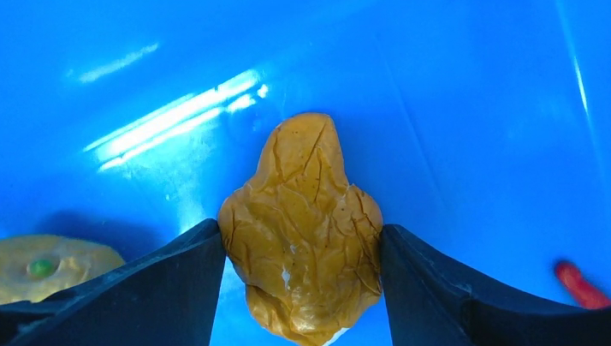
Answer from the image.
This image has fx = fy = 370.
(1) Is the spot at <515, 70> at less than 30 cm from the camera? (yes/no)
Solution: Yes
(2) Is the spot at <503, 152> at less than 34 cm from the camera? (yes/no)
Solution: Yes
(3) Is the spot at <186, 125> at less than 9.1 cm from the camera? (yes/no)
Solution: No
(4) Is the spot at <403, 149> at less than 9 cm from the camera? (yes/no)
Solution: No
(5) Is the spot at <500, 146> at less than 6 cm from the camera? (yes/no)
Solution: No
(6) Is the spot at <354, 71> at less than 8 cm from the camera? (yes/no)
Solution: No
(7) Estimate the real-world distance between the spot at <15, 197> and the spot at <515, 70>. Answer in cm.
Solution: 20.4
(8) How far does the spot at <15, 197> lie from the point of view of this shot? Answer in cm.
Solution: 14.8
